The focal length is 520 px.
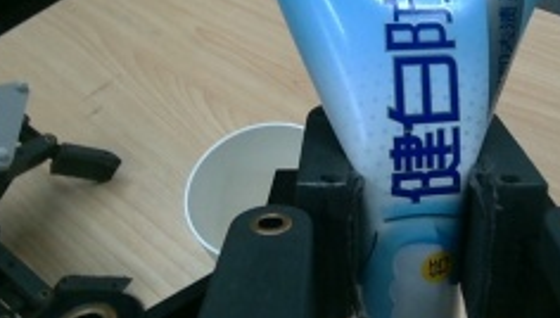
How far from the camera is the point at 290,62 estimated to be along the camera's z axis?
432 mm

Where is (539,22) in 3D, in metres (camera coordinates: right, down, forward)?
(0.222, -0.116, 0.408)

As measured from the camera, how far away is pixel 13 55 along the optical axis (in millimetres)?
505

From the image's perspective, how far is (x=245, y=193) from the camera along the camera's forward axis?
11.36 inches

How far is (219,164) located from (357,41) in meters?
0.20

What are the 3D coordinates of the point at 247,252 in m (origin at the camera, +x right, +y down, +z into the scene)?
(-0.004, 0.012, 0.067)

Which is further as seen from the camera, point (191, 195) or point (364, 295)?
point (191, 195)

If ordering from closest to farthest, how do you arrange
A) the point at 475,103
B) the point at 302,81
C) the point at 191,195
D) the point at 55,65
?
the point at 475,103 < the point at 191,195 < the point at 302,81 < the point at 55,65

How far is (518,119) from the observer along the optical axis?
0.35 m

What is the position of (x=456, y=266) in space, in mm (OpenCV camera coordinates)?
(30, 18, 85)

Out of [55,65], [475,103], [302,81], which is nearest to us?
[475,103]

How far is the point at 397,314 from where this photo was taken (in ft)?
0.29

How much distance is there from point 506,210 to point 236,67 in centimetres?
38.4

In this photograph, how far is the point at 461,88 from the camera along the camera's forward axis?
0.08 m

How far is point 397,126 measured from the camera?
0.254 feet

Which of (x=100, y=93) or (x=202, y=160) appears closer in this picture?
(x=202, y=160)

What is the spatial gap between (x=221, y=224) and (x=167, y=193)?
0.358 ft

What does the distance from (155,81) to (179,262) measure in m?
0.17

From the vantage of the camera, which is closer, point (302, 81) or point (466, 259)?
point (466, 259)

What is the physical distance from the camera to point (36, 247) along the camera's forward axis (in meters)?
0.37

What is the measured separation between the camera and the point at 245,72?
43.5 cm

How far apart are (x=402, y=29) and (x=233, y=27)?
16.46 inches

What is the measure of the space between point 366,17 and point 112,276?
0.927 ft
